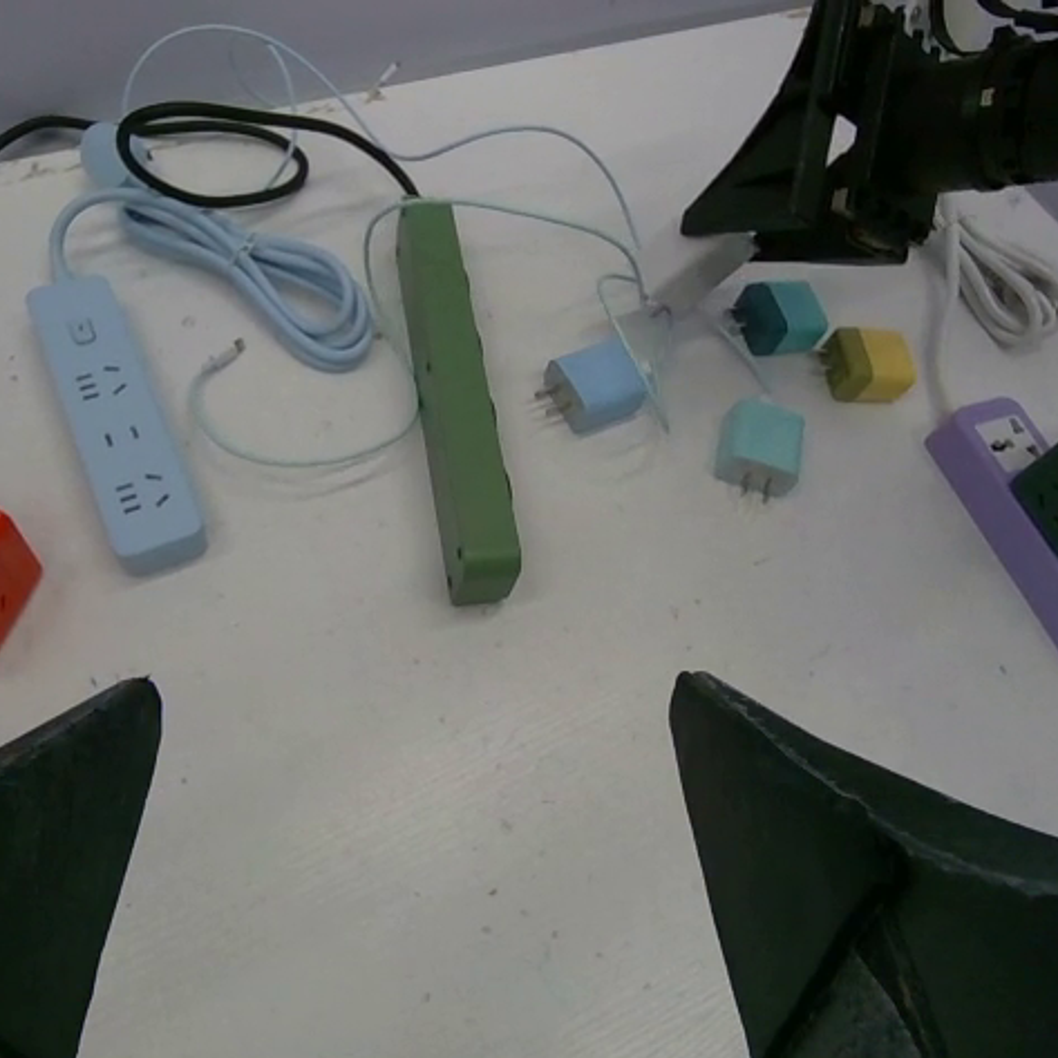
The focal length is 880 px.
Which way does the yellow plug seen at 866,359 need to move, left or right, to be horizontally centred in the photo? left
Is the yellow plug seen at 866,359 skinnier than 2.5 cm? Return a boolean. False
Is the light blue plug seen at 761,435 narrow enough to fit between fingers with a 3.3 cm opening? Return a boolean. False
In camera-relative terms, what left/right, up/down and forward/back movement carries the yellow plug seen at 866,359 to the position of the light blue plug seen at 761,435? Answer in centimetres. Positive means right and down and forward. [-7.9, +5.2, -4.2]
